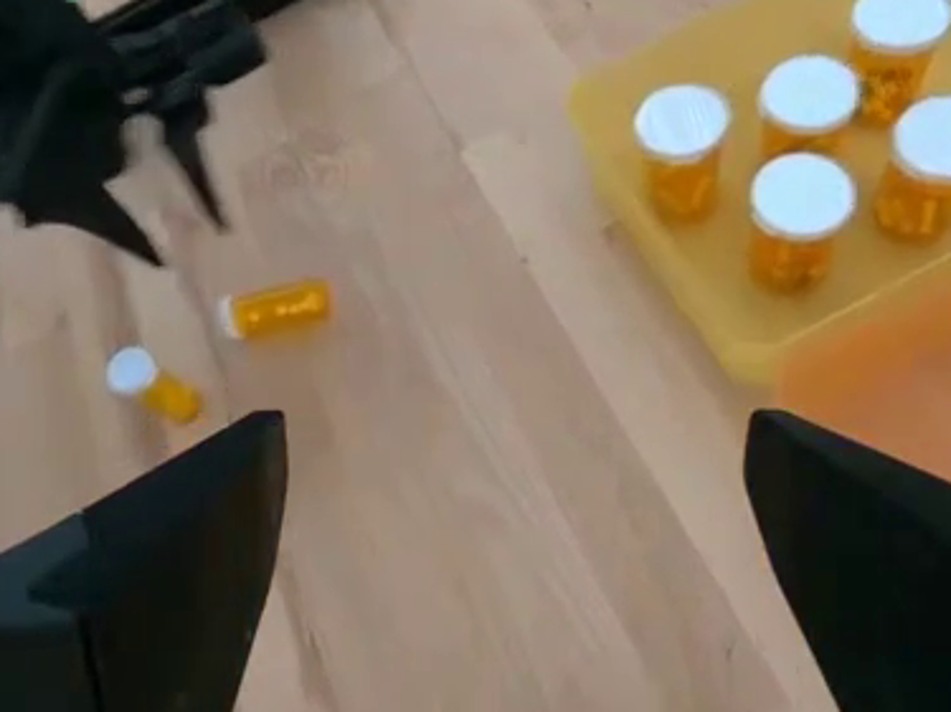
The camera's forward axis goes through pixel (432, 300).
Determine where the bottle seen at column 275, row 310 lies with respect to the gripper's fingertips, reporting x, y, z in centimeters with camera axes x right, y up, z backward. (-10.5, 1.3, -37.5)
